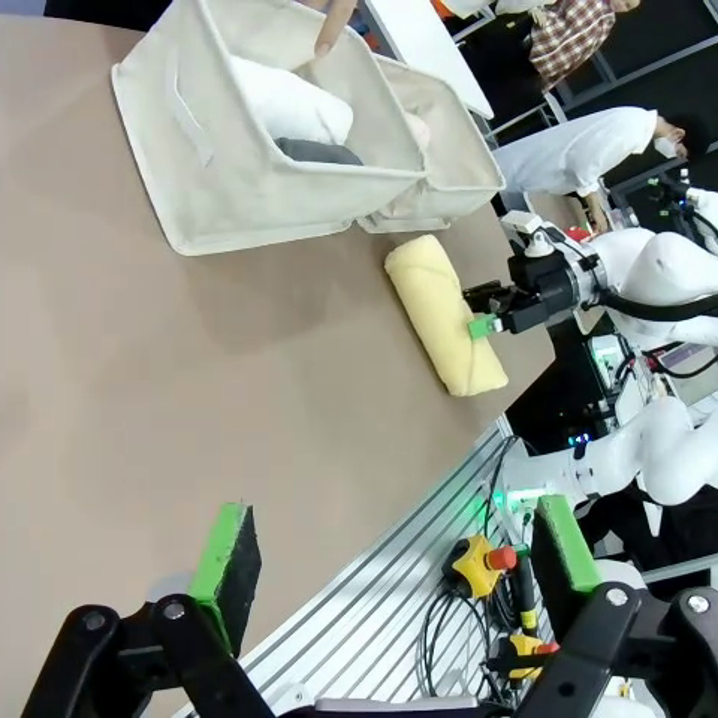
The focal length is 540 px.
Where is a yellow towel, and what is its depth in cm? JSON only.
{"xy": [445, 314], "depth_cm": 68.7}
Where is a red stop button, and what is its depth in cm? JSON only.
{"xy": [494, 561], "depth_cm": 81.5}
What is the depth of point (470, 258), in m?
0.95
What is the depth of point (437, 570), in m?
0.82
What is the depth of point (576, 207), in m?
2.49
